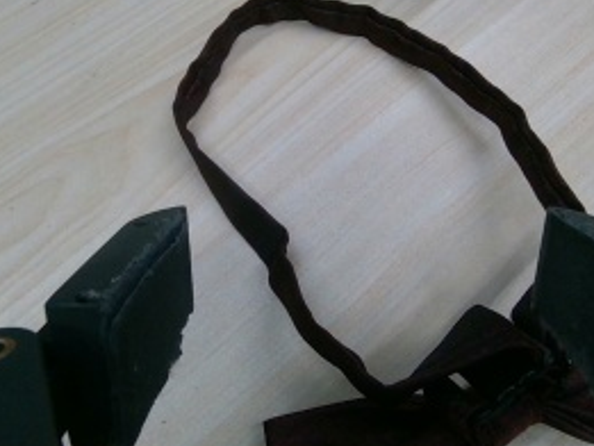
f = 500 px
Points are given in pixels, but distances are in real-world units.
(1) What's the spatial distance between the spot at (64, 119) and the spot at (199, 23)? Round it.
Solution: 7 centimetres.
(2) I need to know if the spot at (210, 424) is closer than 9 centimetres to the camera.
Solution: No.
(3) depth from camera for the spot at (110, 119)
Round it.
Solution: 19 centimetres.
